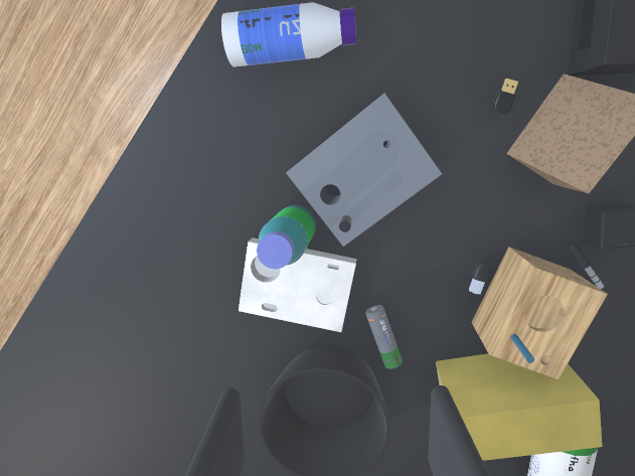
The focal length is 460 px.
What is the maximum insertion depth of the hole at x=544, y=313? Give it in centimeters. 0.8
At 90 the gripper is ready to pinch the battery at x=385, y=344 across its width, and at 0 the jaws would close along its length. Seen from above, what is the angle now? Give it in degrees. 71
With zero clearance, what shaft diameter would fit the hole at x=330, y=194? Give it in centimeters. 1.9
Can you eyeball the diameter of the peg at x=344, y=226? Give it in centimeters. 1.0
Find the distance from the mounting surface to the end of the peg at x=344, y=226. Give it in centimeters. 2.7
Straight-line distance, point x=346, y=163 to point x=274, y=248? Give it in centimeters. 10.3
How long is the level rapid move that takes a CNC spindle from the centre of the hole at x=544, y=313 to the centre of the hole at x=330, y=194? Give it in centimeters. 22.3
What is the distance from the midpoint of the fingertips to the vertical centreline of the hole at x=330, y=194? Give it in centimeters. 3.1
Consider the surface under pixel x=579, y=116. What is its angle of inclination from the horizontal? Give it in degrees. 53
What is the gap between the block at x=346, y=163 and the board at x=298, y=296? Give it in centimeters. 2.6
